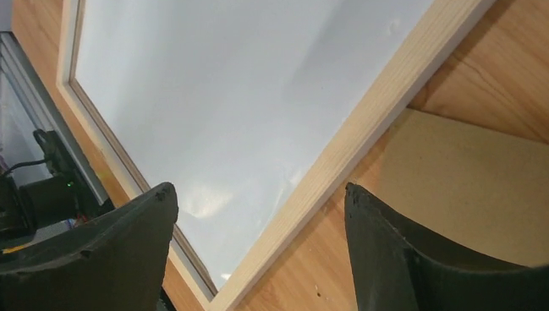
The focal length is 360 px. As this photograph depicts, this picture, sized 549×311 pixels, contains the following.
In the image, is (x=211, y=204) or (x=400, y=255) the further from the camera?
(x=211, y=204)

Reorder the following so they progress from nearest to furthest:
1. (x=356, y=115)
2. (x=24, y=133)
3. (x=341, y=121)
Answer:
(x=356, y=115) < (x=341, y=121) < (x=24, y=133)

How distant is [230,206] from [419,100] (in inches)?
6.82

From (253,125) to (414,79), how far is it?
0.417ft

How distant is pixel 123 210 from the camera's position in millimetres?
109

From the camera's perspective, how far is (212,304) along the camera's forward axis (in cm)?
31.4

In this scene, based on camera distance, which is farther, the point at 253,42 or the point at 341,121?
the point at 253,42

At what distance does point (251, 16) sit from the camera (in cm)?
23.8

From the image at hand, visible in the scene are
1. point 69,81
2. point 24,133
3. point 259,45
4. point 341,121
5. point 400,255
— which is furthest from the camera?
point 24,133

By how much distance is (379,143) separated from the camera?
0.662 feet

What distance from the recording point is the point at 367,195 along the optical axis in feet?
0.41

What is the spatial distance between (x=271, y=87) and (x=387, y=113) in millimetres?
90

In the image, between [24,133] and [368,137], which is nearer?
[368,137]

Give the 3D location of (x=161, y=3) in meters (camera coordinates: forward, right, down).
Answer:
(0.293, -0.092, -0.125)

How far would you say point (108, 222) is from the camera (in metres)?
0.10

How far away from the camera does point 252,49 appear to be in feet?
0.80

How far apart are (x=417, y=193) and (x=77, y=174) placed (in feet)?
1.50

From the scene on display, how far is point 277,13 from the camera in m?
0.22

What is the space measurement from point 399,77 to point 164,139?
23.7 centimetres

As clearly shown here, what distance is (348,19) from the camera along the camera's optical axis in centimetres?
19.5

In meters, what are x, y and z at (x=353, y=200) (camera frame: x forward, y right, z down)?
(0.127, 0.027, 0.016)

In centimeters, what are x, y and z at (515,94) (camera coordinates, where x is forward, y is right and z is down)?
(15.6, 10.4, -2.6)

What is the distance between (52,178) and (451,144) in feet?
1.64
